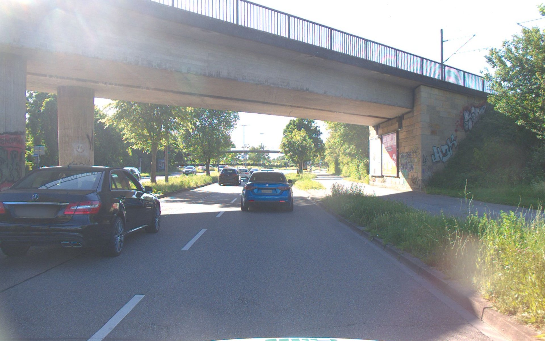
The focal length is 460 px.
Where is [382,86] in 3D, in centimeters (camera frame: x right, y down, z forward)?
(541, -394, 2348)

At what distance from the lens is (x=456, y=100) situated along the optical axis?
89.7 ft

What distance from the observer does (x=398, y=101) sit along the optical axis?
24719mm

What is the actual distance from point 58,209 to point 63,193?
18.6 inches

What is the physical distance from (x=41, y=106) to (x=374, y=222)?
56.4 m

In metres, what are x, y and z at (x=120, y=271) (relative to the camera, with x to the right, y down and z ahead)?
(-2.30, 1.45, 6.75)

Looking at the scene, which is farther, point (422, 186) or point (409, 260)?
point (422, 186)

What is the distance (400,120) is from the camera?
28867 millimetres

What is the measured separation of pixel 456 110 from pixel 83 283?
25.5 meters

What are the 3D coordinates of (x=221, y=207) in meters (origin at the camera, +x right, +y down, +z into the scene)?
(-2.16, 1.48, 17.97)

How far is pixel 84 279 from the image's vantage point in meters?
6.18

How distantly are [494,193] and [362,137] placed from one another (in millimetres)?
23631

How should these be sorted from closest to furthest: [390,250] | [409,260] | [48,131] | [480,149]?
[409,260], [390,250], [480,149], [48,131]

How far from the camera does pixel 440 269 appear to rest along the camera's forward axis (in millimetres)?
6493

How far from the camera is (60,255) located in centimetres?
603

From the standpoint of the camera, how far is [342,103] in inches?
922

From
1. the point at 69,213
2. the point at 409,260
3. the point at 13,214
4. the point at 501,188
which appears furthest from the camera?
the point at 501,188

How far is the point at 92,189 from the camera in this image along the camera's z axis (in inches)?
276

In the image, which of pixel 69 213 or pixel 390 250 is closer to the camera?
pixel 69 213

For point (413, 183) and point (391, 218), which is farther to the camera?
point (413, 183)

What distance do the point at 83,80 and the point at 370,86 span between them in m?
13.2

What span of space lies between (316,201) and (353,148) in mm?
24370

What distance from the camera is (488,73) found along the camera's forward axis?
21901 mm
